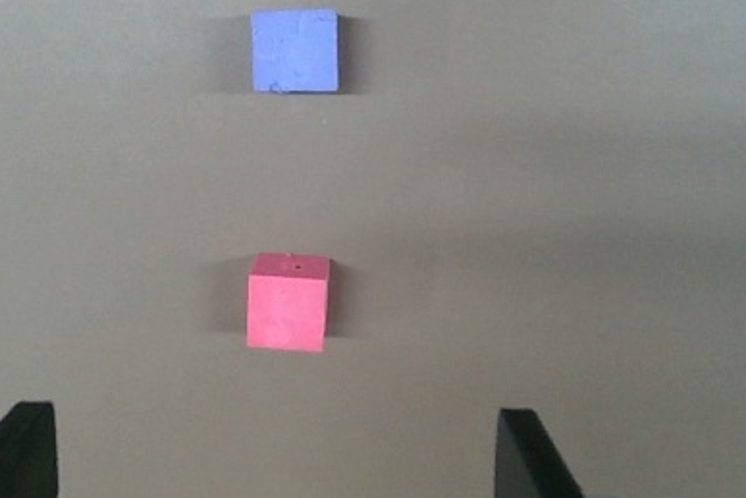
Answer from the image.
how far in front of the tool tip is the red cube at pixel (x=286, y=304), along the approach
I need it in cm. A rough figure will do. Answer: 41 cm
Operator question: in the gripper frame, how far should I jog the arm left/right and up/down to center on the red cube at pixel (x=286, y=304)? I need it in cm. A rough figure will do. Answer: 2 cm left; 8 cm down
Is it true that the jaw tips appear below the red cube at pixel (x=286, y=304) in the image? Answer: yes
